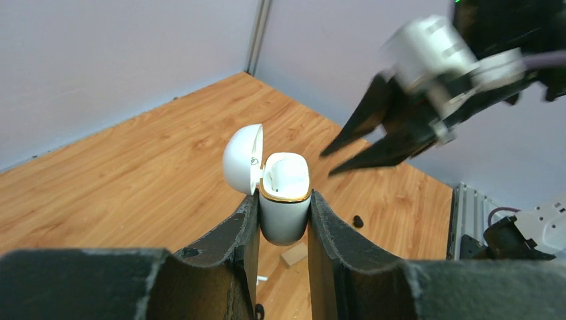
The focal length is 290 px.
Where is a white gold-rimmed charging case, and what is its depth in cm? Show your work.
Position in the image: (281, 179)
Edge pixels: (238, 130), (305, 228)
Size in the image = √((305 − 238)² + (228 − 130)²) = 119 px
Real size ≈ 5.1 cm
Distance = focal length × real size ÷ size in the image = 290 × 5.1 ÷ 119 = 12.4 cm
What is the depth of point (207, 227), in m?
0.48
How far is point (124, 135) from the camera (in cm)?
57.6
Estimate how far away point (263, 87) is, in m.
0.88
